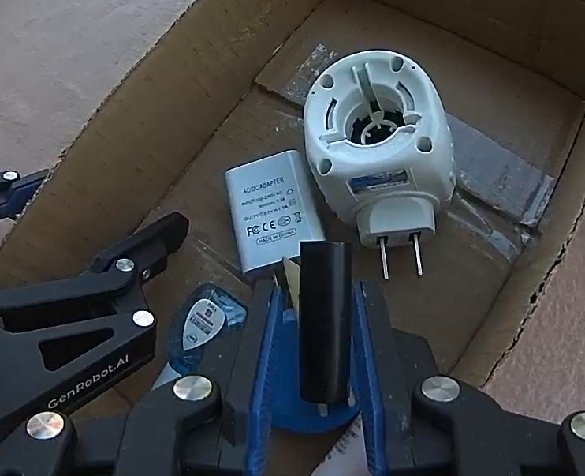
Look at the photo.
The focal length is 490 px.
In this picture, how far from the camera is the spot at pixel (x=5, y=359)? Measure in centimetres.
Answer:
Approximately 12.5 centimeters.
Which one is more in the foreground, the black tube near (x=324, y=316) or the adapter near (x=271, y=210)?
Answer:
Should be the black tube.
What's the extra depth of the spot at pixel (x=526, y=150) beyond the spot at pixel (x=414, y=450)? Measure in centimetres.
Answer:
12.6 centimeters behind.
